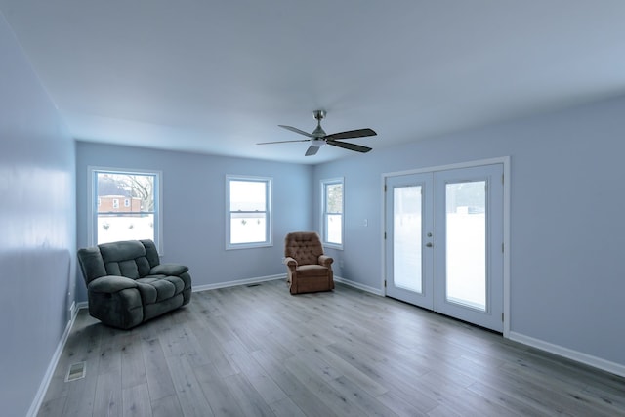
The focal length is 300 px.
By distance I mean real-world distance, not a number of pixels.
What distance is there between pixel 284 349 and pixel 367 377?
964 mm

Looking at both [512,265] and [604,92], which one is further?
[512,265]

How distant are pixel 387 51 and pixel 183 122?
8.40 ft

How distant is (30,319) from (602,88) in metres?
4.84

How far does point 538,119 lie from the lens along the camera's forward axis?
3266 mm

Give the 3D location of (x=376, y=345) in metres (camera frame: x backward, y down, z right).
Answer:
(-3.30, 1.51, 0.71)

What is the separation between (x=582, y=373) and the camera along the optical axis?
2730mm

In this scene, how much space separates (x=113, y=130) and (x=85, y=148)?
106 centimetres

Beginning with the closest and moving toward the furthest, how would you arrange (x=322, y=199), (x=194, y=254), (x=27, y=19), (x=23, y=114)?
(x=27, y=19) → (x=23, y=114) → (x=194, y=254) → (x=322, y=199)

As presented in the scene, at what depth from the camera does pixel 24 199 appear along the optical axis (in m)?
2.00

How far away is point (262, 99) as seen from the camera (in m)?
2.82

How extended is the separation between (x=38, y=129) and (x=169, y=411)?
2405 mm

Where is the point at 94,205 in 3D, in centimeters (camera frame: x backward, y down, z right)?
(-461, -5, -337)

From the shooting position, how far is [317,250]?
5922 millimetres

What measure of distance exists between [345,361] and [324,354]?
9.4 inches

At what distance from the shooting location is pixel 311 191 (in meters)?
6.89

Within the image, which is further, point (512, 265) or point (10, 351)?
point (512, 265)

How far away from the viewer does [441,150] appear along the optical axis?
423cm

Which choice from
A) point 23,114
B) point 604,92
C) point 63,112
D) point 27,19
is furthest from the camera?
point 63,112

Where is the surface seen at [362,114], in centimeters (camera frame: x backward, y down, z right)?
(-330, -104, 56)

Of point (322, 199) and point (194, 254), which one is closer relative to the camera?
point (194, 254)

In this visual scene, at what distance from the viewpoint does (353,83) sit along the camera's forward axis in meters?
2.49

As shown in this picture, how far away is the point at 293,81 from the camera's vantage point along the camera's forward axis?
2.44 metres
